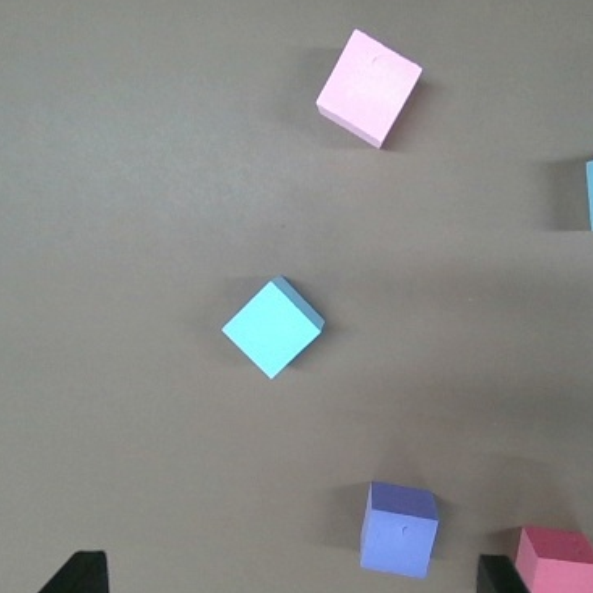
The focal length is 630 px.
If the light blue block at pixel (278, 323) is dragged toward the purple cube at pixel (399, 525), which side of the light blue block at pixel (278, 323) trails, left or right? left
The light blue block at pixel (278, 323) is not as close as the pink block at pixel (370, 81) to which side edge of the photo, right or left? right
If you crop this photo from the top edge downward, is the purple cube at pixel (399, 525) the last of the two to be cut away, compared with the pink block at pixel (370, 81)? yes
Picture a shutter sliding up over the image from the bottom. Which gets covered first: the purple cube at pixel (399, 525) or the pink block at pixel (370, 81)? the purple cube
